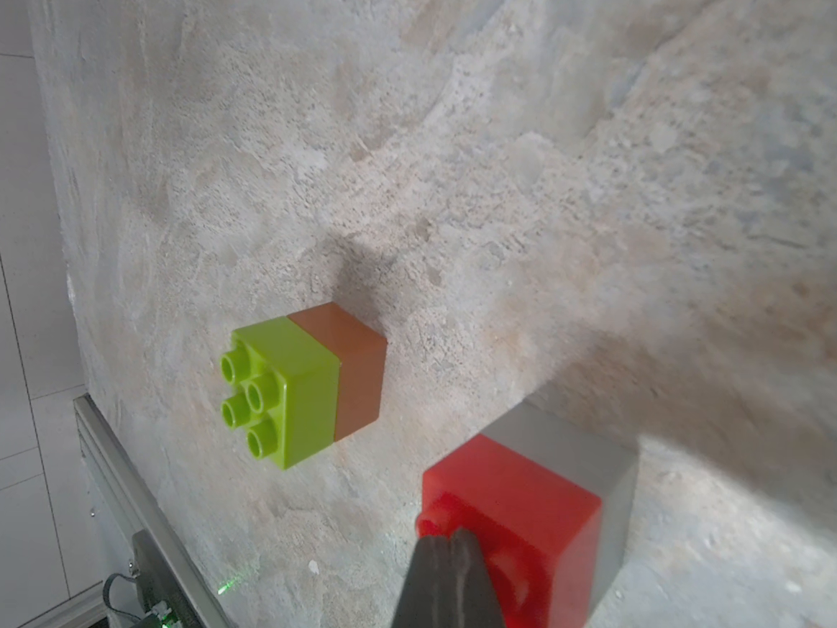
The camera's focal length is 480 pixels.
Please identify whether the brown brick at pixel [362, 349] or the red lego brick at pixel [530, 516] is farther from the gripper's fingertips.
the brown brick

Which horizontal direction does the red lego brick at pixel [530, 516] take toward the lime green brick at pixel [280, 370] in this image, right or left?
left

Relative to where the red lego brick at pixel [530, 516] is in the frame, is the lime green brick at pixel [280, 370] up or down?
up

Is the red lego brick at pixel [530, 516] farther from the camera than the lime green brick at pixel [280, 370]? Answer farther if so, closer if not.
closer

